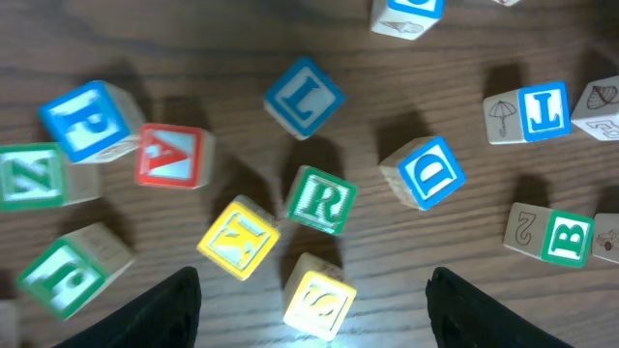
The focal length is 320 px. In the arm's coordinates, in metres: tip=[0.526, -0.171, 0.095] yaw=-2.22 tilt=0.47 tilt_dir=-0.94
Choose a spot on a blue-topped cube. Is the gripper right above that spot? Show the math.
Blue-topped cube: at (304, 98)
Where the gripper would land: (287, 228)
Error right in the image ≈ 0.005 m
Error up in the image ≈ 0.071 m
Image right, in the arm's axes = (cos(yaw), sin(yaw)) = (cos(-2.22), sin(-2.22)) = (-0.605, -0.797)
Image up, in the arm's axes = (-sin(yaw), cos(yaw)) = (0.797, -0.605)
Move = error right × image right + error up × image up = 0.005 × (-0.605, -0.797) + 0.071 × (0.797, -0.605) = (0.054, -0.047) m
New position = tip + move = (0.526, -0.171) + (0.054, -0.047) = (0.580, -0.218) m
Length of the move = √(0.054² + (-0.047)²) = 0.072 m
Lined up (within 0.02 m)? 0.072 ≥ 0.02, so no
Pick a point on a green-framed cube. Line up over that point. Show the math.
Green-framed cube: at (321, 198)
Where the gripper would land: (287, 228)
Error right in the image ≈ 0.015 m
Error up in the image ≈ 0.020 m
Image right, in the arm's axes = (cos(yaw), sin(yaw)) = (cos(-2.22), sin(-2.22)) = (-0.605, -0.797)
Image up, in the arm's axes = (-sin(yaw), cos(yaw)) = (0.797, -0.605)
Move = error right × image right + error up × image up = 0.015 × (-0.605, -0.797) + 0.020 × (0.797, -0.605) = (0.007, -0.024) m
New position = tip + move = (0.526, -0.171) + (0.007, -0.024) = (0.533, -0.195) m
Length of the move = √(0.007² + (-0.024)²) = 0.025 m
Lined up before moving (within 0.02 m)? 0.025 ≥ 0.02, so no
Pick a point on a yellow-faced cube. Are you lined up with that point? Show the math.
Yellow-faced cube: at (239, 240)
Where the gripper would land: (287, 228)
Error right in the image ≈ -0.026 m
Error up in the image ≈ 0.000 m
Image right, in the arm's axes = (cos(yaw), sin(yaw)) = (cos(-2.22), sin(-2.22)) = (-0.605, -0.797)
Image up, in the arm's axes = (-sin(yaw), cos(yaw)) = (0.797, -0.605)
Move = error right × image right + error up × image up = -0.026 × (-0.605, -0.797) + 0.000 × (0.797, -0.605) = (0.016, 0.021) m
New position = tip + move = (0.526, -0.171) + (0.016, 0.021) = (0.542, -0.150) m
Length of the move = √(0.016² + 0.021²) = 0.026 m
Lined up (within 0.02 m)? 0.026 ≥ 0.02, so no
